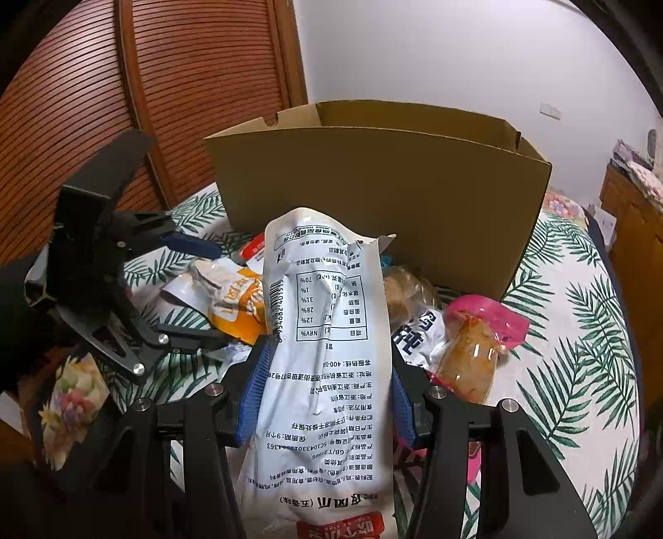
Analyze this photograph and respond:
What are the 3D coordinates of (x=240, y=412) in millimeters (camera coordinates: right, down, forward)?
(-26, 43, 68)

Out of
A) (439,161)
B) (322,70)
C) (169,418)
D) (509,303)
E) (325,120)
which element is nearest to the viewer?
(169,418)

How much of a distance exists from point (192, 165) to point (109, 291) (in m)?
0.82

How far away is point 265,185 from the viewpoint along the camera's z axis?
0.722ft

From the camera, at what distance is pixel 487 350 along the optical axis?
117 millimetres

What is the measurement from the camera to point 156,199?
0.70 meters

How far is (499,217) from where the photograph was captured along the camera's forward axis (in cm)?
13.3

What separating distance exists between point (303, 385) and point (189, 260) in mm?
243

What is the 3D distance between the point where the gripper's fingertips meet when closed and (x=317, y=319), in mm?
39

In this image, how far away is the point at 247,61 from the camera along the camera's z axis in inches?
28.80

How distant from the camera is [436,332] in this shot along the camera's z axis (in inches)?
5.95

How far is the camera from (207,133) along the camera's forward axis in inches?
29.34

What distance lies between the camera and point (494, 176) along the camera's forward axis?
0.387 ft

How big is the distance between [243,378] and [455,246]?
16.0 cm

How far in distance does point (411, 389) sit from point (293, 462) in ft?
0.16

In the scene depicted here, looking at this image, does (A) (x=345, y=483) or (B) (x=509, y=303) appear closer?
(A) (x=345, y=483)

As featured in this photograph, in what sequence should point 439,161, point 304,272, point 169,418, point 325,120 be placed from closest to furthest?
point 169,418, point 304,272, point 439,161, point 325,120

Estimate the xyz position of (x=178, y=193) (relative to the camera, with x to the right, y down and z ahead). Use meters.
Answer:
(-0.496, -0.278, 0.736)

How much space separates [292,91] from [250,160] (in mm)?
1112

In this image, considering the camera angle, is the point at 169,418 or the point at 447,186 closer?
the point at 169,418

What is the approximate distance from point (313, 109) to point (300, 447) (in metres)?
0.44

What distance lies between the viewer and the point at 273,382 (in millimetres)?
91

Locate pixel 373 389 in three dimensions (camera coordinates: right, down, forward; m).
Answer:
(0.018, 0.043, 0.087)

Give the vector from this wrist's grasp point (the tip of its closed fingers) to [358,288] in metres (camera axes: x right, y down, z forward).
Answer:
(0.012, -0.031, -0.028)

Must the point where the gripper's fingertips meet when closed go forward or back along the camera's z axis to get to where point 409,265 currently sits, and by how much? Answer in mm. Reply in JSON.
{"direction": "forward", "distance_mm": 71}

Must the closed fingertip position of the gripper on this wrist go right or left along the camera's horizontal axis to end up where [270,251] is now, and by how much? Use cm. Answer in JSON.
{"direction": "left", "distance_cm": 2.6}

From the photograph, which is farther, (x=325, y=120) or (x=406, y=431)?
(x=325, y=120)
